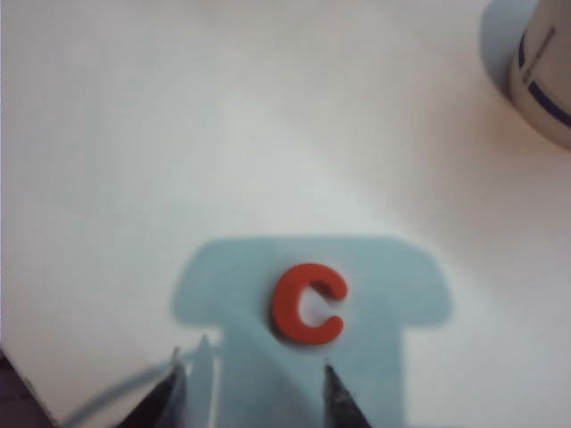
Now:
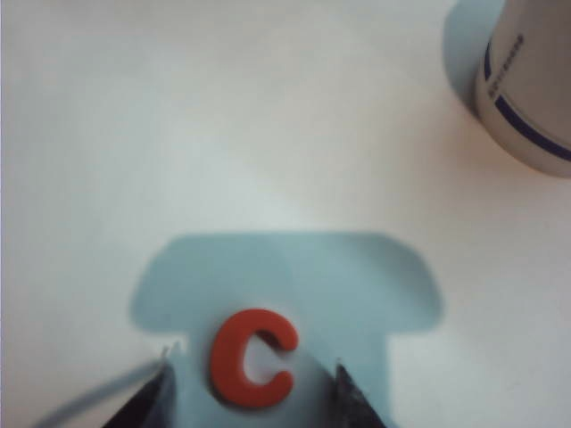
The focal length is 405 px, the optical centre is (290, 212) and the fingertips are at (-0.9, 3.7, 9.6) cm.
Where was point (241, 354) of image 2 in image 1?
[297, 301]
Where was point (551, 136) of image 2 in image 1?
out of view
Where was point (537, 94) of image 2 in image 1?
[567, 78]
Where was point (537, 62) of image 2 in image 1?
[567, 51]
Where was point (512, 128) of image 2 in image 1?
[544, 111]
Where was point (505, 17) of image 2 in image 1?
[540, 9]
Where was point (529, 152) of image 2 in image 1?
[559, 132]
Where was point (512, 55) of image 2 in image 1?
[545, 45]
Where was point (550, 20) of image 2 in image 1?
out of view
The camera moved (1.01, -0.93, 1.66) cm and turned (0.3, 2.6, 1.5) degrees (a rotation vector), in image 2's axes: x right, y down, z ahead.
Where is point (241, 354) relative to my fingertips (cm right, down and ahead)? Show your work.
Match in image 1: (297, 301)
Lens distortion: small
Without the rotation = (297, 301) rotated by (-0.3, -2.6, -1.5) degrees = (281, 303)
Parallax in y = 303 - 354 = -51 px
Pixels from centre = 303 - 212 = 91 px
Depth = (focal length * move down - pixels from centre * move ahead) / parallax = (405 * (-0.93) - 91 * 1.66) / (-51) = (-376.65 - 151.06) / (-51) = -527.71 / (-51) = 10.3 cm
Right of the camera = (x - centre x) * depth / focal length = (241 - 290) * 10.3 / 405 = -1.2 cm
Down from the camera = (y - centre y) * depth / focal length = (354 - 212) * 10.3 / 405 = 3.6 cm
Offset = (right, down, depth) - fingertips = (-1.2, 3.6, 10.3) - (-0.9, 3.7, 9.6) = (-0.3, -0.1, 0.7) cm
Between the fingers? maybe
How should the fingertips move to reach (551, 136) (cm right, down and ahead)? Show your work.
Match in image 1: out of view, so can't triangulate
Depth: about 10.2 cm
Right of the camera = (x - centre x) * depth / focal length = (551 - 290) * 10.2 / 405 = 6.6 cm
Down from the camera = (y - centre y) * depth / focal length = (136 - 212) * 10.2 / 405 = -1.9 cm
Offset = (right, down, depth) - fingertips = (6.6, -1.9, 10.2) - (-0.9, 3.7, 9.6) = (7.5, -5.6, 0.6) cm
Between the fingers? no
